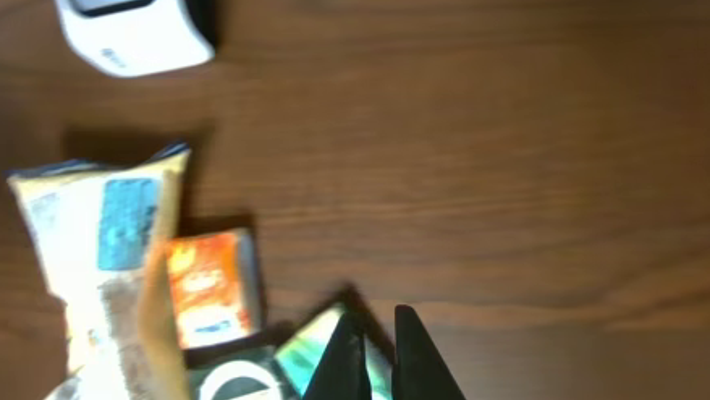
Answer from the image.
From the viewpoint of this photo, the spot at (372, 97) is 37.5 cm away.
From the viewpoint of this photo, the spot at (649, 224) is 33.1 cm away.
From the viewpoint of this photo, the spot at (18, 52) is 44.4 cm away.
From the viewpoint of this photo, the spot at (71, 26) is 35.9 cm away.
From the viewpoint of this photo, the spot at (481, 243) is 35.2 cm away.
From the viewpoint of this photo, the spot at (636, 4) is 34.0 cm away.
